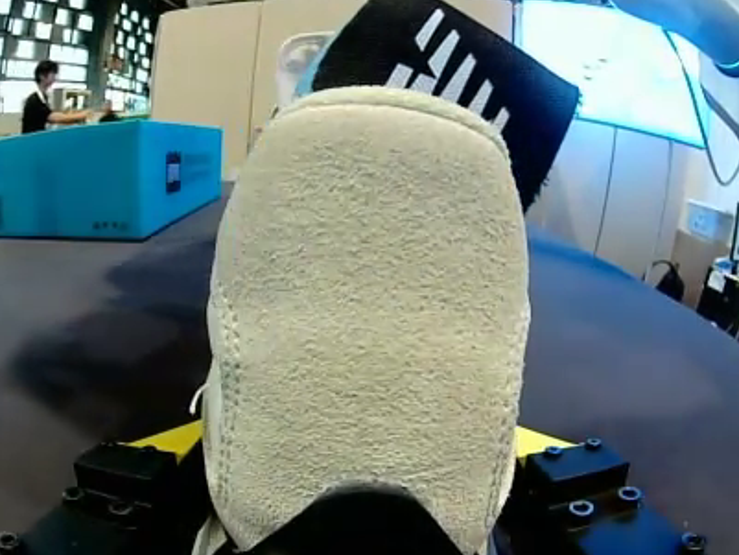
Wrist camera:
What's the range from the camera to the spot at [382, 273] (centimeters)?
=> 7.3 centimeters
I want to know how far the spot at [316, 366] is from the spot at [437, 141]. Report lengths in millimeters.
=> 50 millimeters
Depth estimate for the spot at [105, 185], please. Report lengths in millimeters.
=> 366 millimeters
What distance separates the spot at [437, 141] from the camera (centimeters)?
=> 7.4 centimeters
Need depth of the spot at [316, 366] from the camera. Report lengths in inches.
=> 2.8 inches
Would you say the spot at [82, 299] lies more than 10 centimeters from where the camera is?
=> Yes
